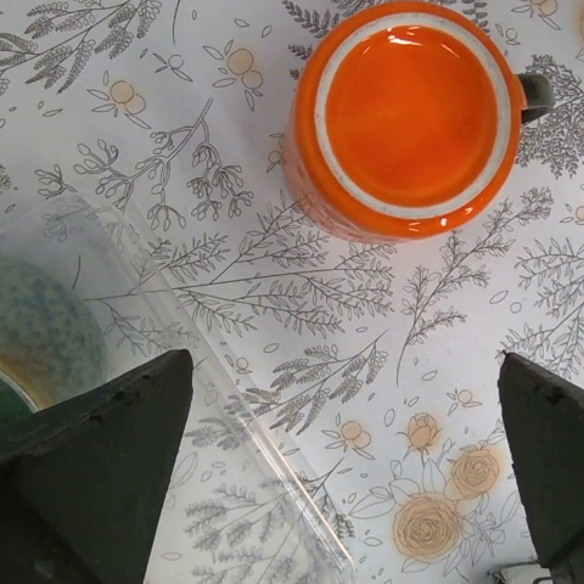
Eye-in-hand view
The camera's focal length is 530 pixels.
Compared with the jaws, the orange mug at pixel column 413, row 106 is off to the right.
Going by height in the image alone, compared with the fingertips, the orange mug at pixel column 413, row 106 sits higher.
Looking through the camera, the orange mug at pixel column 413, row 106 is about 7.2 inches away.
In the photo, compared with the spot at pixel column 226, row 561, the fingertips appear higher.
